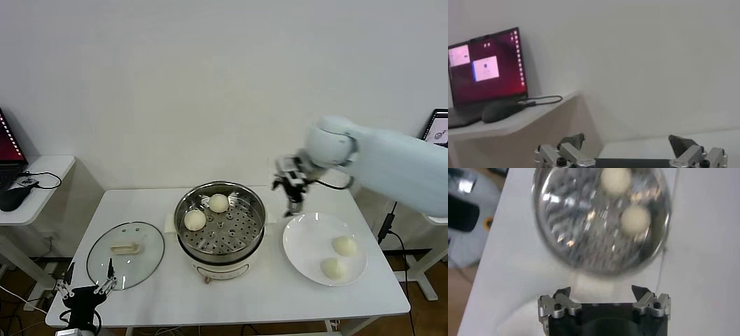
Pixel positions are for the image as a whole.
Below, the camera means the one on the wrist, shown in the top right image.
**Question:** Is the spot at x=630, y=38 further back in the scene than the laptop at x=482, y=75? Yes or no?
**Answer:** no

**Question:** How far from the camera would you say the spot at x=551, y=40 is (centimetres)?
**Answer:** approx. 82.6 centimeters

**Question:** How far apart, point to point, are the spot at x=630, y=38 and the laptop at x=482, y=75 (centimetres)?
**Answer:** approx. 62.5 centimeters

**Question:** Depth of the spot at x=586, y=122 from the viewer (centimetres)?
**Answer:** approx. 80.7 centimeters

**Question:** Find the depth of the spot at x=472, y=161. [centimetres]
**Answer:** approx. 104.7 centimeters

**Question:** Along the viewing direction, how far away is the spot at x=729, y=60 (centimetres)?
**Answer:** approx. 60.2 centimeters

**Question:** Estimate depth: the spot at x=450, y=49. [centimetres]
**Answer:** approx. 102.3 centimeters

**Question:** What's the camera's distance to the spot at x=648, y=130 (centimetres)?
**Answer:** approx. 71.8 centimeters

